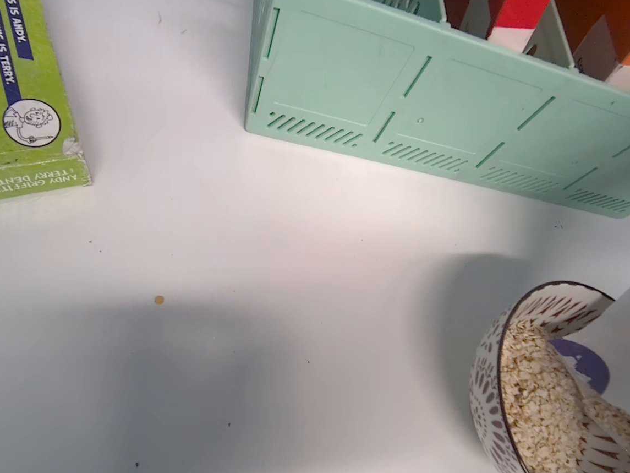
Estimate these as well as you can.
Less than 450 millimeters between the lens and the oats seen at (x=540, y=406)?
Yep.

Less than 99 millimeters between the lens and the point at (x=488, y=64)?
Nope.

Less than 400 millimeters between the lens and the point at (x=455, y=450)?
Yep.

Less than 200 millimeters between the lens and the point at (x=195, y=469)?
Yep.

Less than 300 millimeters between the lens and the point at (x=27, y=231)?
Yep.

